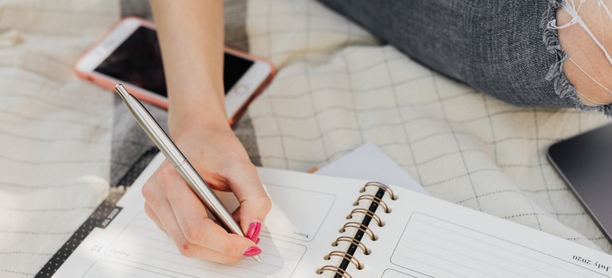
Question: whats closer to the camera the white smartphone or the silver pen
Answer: silver pen

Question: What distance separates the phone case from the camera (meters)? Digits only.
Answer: 0.685

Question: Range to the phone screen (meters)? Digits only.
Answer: 0.712

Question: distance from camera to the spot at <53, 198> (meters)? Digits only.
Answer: 0.617

